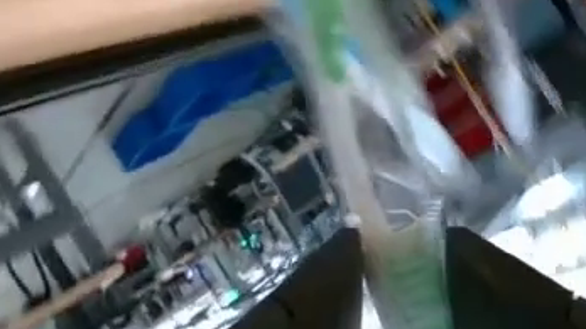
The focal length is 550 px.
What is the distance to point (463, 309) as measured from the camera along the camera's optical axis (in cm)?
8.9

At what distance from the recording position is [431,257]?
101 millimetres

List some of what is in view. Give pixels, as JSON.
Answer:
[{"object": "wrapped green toothbrush", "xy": [387, 213]}]

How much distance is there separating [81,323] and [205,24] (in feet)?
9.23

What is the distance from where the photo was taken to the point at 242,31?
436mm

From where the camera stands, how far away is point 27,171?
8.680 feet

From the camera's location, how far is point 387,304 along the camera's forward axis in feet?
0.33

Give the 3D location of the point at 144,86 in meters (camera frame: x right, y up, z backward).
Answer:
(-0.793, 0.421, -3.031)

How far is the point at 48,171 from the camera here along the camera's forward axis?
265.4 centimetres

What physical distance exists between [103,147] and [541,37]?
106.34 inches

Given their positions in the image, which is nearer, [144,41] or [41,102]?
[41,102]

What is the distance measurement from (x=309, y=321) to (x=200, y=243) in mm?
5756

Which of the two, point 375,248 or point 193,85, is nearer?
point 375,248

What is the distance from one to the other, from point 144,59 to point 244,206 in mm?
5424

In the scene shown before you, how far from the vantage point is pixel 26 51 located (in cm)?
31.7

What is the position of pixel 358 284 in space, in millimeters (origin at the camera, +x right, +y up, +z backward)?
(11, -19, -86)

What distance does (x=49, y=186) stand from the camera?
2.62 metres
